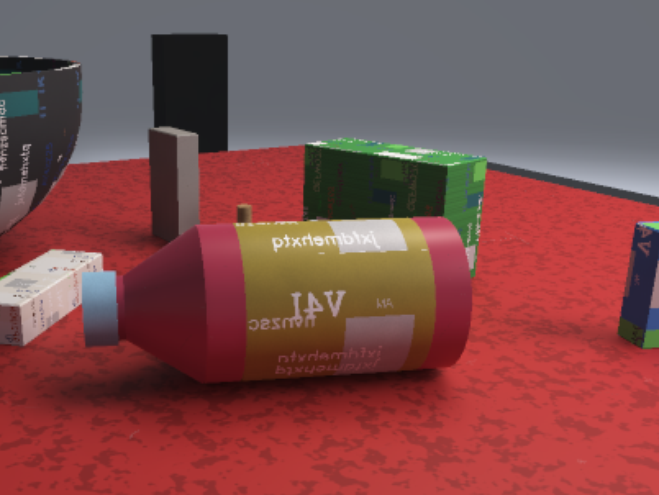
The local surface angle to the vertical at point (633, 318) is 0 degrees.
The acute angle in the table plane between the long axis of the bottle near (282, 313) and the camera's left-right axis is 14 degrees.
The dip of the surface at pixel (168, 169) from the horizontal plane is 90 degrees.
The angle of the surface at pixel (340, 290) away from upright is 24 degrees.
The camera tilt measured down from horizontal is 15 degrees.
